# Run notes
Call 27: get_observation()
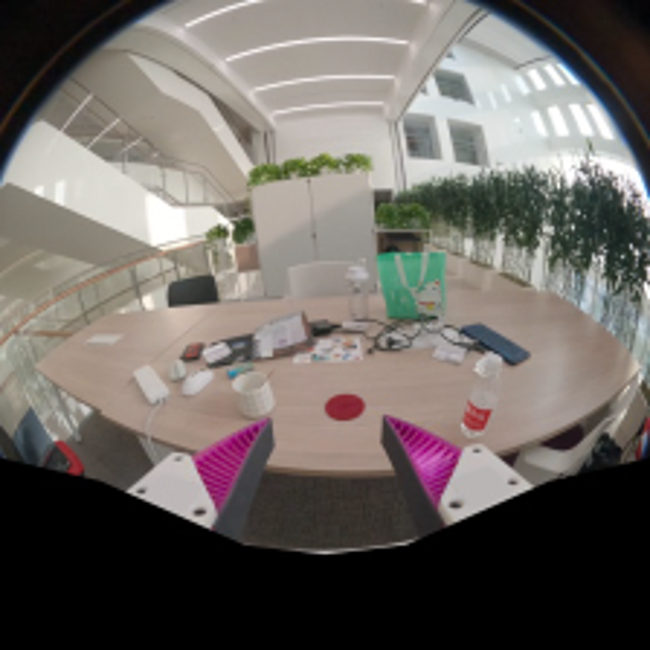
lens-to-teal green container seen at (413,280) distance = 860 millimetres
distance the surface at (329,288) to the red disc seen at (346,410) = 917 millimetres
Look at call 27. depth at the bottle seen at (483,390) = 378 millimetres
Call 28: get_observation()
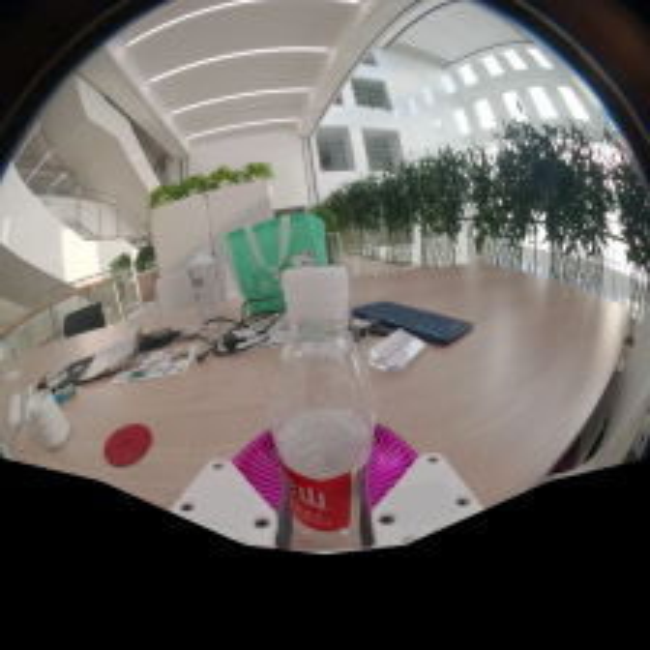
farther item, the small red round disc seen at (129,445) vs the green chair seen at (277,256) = the green chair
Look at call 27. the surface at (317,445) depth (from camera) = 458 millimetres
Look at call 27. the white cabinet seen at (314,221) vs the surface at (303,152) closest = the white cabinet seen at (314,221)
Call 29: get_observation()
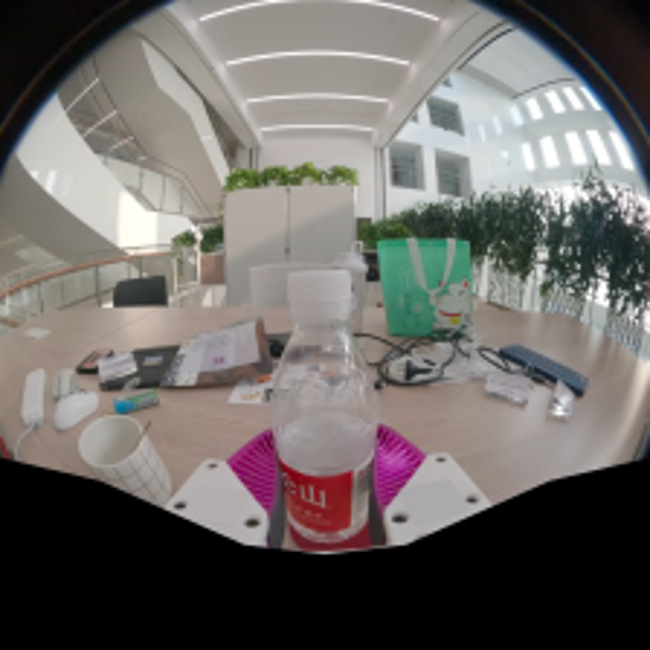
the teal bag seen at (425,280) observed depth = 571 millimetres
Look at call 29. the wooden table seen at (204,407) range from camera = 331 millimetres
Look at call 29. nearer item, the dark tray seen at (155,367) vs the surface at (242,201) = the dark tray seen at (155,367)
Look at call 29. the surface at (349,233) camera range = 2660 millimetres
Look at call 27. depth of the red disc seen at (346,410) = 544 millimetres
